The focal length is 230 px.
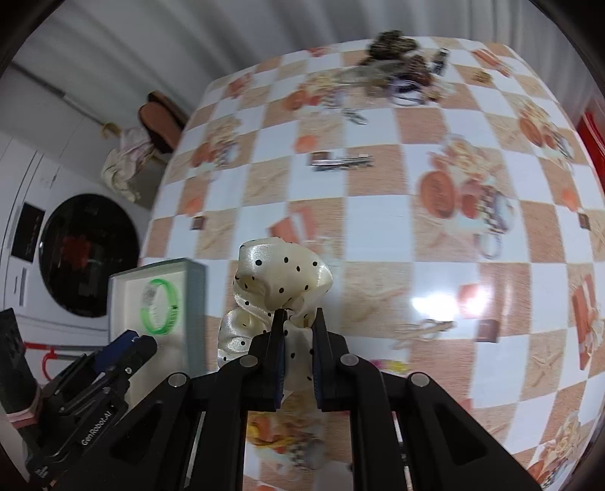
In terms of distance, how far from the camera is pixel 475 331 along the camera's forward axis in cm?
14.6

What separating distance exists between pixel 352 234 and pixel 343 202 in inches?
1.41

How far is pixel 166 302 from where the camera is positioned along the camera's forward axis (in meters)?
0.275

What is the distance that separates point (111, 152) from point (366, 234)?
1074 mm

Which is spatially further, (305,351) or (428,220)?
(428,220)

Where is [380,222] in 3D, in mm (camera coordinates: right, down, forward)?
(78, -33, 204)

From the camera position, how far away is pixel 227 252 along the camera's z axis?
0.857 ft

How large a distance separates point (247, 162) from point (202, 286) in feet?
0.561

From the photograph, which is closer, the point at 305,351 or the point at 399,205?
the point at 305,351

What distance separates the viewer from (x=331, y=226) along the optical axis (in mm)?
222

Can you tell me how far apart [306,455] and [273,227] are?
0.799 ft

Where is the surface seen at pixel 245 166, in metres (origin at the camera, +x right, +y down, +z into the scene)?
(-0.067, -0.121, 0.288)

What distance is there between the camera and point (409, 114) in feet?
0.718

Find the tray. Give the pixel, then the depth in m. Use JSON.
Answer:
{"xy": [194, 302], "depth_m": 0.242}

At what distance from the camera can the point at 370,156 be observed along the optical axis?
0.224 m

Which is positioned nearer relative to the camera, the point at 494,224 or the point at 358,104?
the point at 494,224

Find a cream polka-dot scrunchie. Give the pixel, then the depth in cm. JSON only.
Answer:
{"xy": [275, 287], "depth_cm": 10.9}

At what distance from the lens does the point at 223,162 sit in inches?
12.15

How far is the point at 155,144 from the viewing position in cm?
65.3
